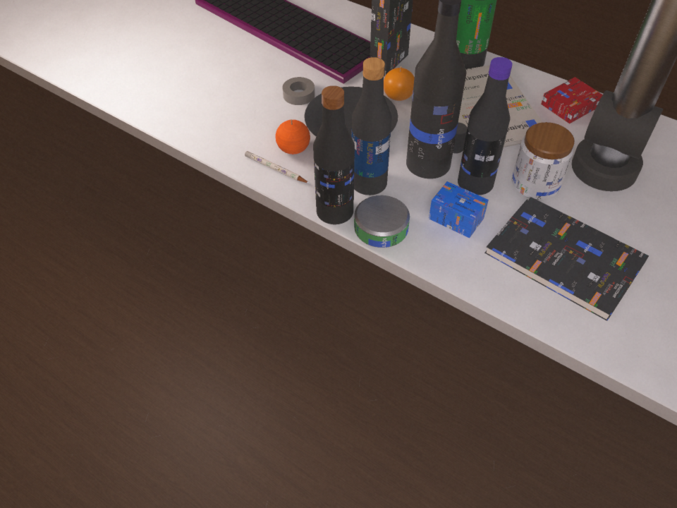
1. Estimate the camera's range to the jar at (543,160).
99.7 centimeters
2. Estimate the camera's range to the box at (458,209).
99.1 centimeters
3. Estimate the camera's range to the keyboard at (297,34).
133.9 centimeters
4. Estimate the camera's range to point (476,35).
121.9 centimeters
